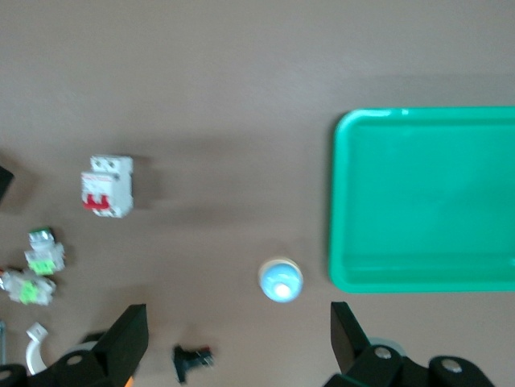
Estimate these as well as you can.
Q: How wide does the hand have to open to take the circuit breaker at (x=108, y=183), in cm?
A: 6.4 centimetres
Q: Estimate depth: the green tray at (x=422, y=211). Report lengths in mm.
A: 458 millimetres
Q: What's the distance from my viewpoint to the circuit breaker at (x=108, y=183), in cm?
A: 38.4 centimetres
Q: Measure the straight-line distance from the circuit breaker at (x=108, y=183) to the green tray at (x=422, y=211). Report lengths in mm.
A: 437 millimetres
